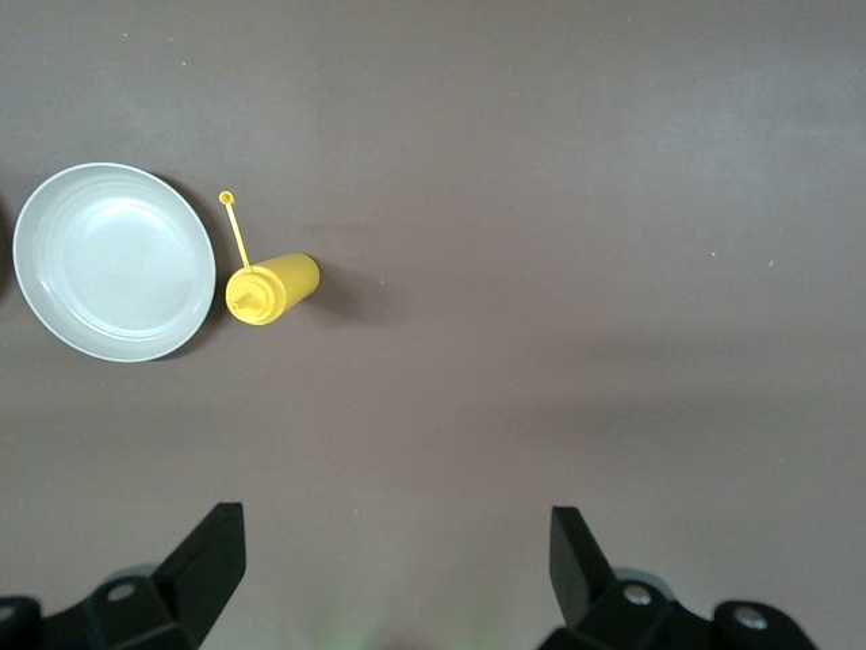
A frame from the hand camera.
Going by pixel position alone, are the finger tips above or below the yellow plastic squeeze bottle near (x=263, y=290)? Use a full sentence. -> The finger tips appear below the yellow plastic squeeze bottle near (x=263, y=290) in the picture.
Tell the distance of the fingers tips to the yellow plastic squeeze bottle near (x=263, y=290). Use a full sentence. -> From the fingertips, the distance to the yellow plastic squeeze bottle near (x=263, y=290) comes to 0.287m.
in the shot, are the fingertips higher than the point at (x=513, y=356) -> No.
